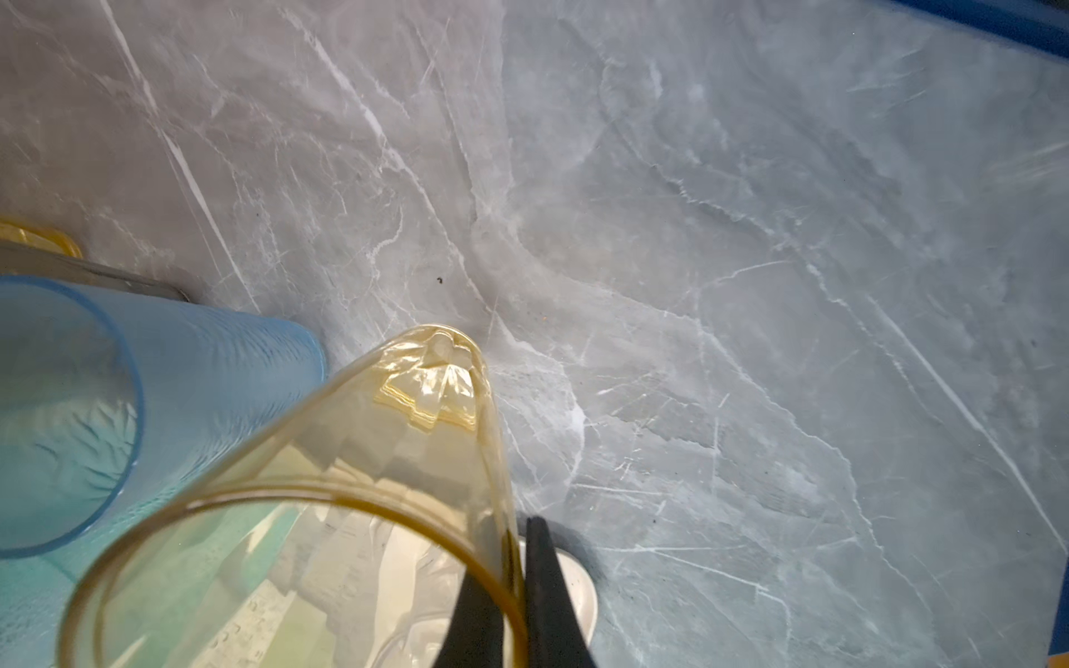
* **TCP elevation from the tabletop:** 7 in
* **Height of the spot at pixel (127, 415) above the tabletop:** 5 in
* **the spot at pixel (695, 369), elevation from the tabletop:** 0 in
